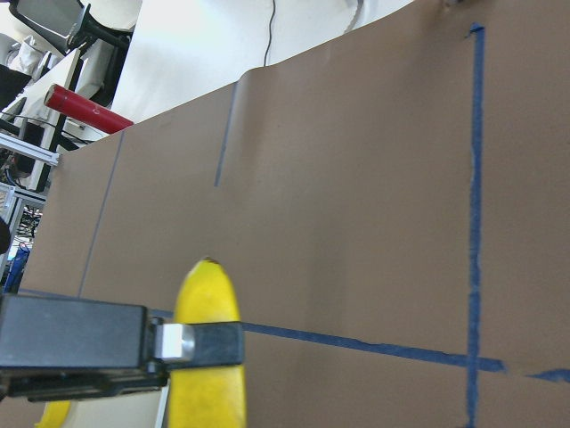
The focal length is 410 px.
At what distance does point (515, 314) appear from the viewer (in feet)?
1.088

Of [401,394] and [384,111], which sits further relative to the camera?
[384,111]

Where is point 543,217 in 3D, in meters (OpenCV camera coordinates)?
(0.212, 0.004, 0.339)

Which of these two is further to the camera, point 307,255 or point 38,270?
point 38,270

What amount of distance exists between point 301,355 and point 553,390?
0.238m

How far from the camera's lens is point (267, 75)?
652 mm

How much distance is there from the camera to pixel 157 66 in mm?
1200

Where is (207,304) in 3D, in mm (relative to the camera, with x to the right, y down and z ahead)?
(-42, 49, 220)

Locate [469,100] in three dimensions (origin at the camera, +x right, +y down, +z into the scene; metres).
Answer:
(0.184, -0.112, 0.412)

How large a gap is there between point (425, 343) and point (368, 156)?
0.212 m

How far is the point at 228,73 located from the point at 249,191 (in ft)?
1.439

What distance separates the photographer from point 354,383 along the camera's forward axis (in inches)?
15.95

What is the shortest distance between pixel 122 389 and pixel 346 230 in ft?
1.019

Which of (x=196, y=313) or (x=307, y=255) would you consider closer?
(x=196, y=313)

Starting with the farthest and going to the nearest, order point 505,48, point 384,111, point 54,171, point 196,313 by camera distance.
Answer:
point 54,171 → point 384,111 → point 505,48 → point 196,313

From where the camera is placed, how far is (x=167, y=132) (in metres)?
0.820

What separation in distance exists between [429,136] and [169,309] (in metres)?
0.456

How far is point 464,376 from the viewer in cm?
34.3

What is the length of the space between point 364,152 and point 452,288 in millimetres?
186

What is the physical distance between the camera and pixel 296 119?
0.577 m

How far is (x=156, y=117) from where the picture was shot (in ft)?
2.870

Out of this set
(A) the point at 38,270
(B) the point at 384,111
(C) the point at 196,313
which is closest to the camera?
(C) the point at 196,313

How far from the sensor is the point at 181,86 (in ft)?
3.486
